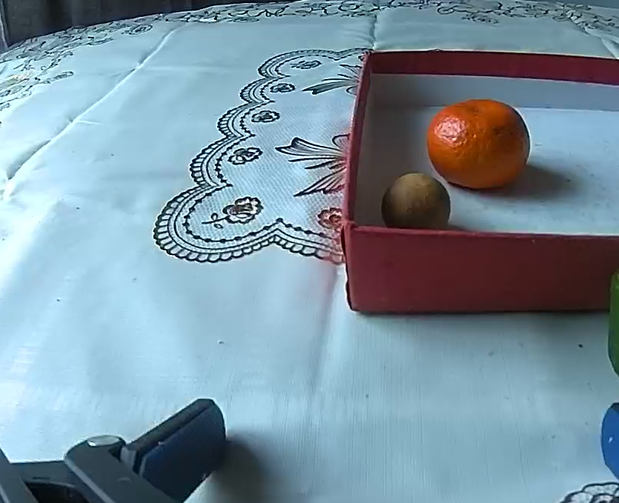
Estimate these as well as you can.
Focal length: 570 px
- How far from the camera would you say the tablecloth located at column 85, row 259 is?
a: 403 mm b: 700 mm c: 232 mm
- c
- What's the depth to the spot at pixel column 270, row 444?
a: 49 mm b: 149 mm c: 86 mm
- b
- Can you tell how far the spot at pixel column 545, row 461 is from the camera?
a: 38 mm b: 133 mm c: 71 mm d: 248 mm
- b
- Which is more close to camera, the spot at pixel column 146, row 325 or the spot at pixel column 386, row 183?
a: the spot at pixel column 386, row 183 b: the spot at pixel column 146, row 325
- b
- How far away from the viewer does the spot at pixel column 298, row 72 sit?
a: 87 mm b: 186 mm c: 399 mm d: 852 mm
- c
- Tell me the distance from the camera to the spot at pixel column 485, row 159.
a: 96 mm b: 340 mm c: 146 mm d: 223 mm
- d
